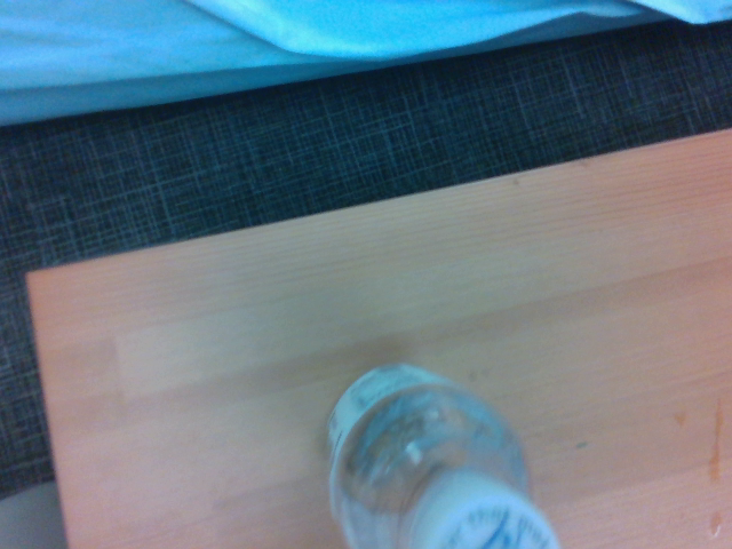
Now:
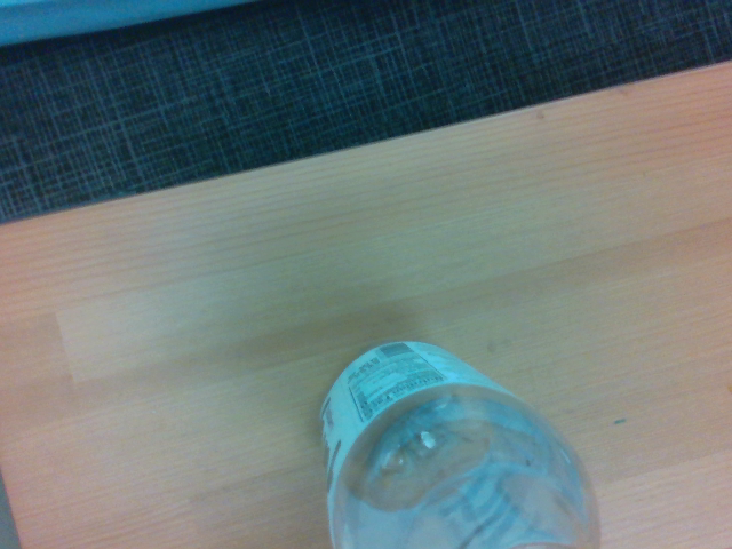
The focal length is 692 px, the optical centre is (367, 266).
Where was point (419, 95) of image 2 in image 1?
[427, 166]
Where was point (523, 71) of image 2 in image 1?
[522, 146]
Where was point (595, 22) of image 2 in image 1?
[588, 104]
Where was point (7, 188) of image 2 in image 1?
[52, 242]
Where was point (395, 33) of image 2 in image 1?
[406, 112]
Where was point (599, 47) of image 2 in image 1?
[592, 126]
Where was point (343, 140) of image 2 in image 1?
[357, 204]
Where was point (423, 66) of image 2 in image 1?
[431, 141]
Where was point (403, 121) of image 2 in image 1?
[412, 189]
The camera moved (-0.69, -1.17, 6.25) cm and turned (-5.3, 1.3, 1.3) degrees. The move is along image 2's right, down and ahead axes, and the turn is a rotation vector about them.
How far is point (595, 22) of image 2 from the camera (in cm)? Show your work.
Match in image 1: (588, 104)
Lens distortion: small
With the camera's turn undone = (588, 104) rotated by (5.3, -1.3, -1.3) degrees = (572, 31)
Disparity in x = 572 - 595 = -23 px
Pixels from centre = 572 - 367 = 205 px
Depth = (focal length * move right - pixels from centre * move ahead) / disparity = (692 * (-0.69) - 205 * 6.25) / (-23) = (-477.48 - 1281.25) / (-23) = -1758.73 / (-23) = 76.5 cm
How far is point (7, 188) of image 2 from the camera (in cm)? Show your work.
Match in image 1: (52, 242)
Lens distortion: small
With the camera's turn undone = (52, 242) rotated by (5.3, -1.3, -1.3) degrees = (29, 184)
Disparity in x = 29 - 7 = 22 px
Pixels from centre = 29 - 367 = -338 px
Depth = (focal length * move right - pixels from centre * move ahead) / disparity = (692 * (-0.69) - (-338) * 6.25) / 22 = (-477.48 - (-2112.5)) / 22 = 1635.02 / 22 = 74.3 cm
